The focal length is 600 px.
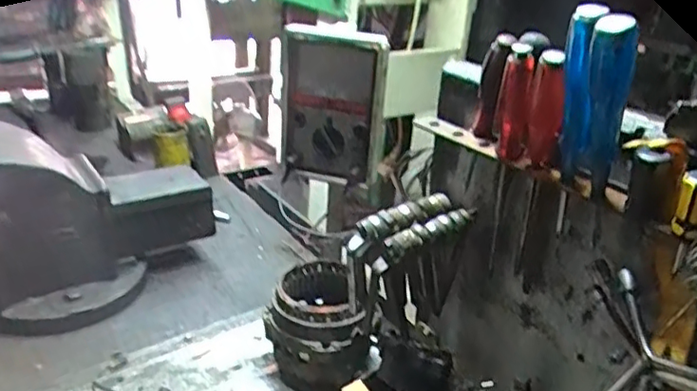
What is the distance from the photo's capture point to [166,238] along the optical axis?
100.4 cm

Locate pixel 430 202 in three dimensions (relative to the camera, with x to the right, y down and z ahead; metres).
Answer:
(0.087, 0.008, 0.631)

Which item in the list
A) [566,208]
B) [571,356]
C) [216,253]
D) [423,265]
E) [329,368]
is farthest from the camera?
[216,253]

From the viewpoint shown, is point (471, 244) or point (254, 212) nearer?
point (471, 244)

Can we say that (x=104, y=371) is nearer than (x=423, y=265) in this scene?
No

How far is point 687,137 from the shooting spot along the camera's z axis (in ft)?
1.423

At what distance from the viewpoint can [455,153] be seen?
2.045 feet

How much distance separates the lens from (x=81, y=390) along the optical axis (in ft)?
2.372

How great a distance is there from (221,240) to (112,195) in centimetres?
23.1

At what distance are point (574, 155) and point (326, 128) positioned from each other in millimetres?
330

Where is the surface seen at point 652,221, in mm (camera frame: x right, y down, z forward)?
(224, 19, 439)

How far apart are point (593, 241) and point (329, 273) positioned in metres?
0.392

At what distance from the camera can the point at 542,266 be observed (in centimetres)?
56.6

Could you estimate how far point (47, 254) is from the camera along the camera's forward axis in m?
0.874

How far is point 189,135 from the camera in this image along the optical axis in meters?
1.236

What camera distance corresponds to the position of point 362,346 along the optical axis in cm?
70.5

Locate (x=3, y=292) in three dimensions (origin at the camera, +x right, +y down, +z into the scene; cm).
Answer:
(-50.5, 14.2, 87.4)

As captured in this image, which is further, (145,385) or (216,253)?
(216,253)

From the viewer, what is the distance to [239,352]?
0.797 metres

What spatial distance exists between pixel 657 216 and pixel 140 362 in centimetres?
64.0

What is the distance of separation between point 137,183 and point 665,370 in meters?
0.795

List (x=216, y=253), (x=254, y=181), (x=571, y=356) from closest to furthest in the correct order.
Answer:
(x=571, y=356), (x=216, y=253), (x=254, y=181)

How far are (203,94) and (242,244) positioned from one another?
4.670ft
